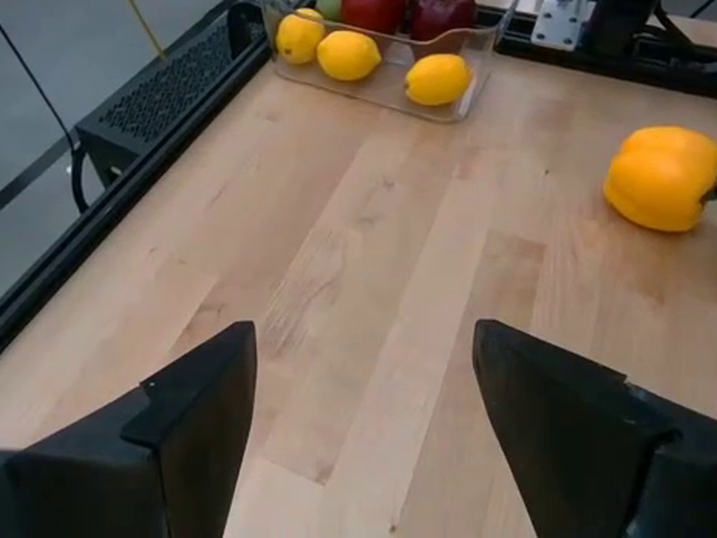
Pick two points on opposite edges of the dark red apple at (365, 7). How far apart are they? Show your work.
Actual size ≈ 6.8 cm
Opposite edges: (342, 7), (405, 7)
Size in pixels = 405 - 342 = 63 px
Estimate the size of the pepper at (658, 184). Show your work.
Actual size ≈ 8.1 cm
Opposite edges: (640, 223), (685, 129)
Size in pixels = √((685 - 640)² + (223 - 129)²) = 104 px
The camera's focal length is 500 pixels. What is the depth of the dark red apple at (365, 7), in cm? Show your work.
Depth = focal length · actual size / size in pixels = 500 · 6.8 / 63 = 54.0 cm
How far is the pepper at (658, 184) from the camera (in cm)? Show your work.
Depth = focal length · actual size / size in pixels = 500 · 8.1 / 104 = 38.9 cm
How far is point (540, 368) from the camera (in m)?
0.08
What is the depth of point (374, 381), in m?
0.35
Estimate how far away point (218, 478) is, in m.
0.08
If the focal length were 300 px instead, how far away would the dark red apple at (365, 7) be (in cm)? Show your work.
Depth = focal length · actual size / size in pixels = 300 · 6.8 / 63 = 32.4 cm
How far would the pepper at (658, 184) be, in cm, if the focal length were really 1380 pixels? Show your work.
Depth = focal length · actual size / size in pixels = 1380 · 8.1 / 104 = 107.5 cm
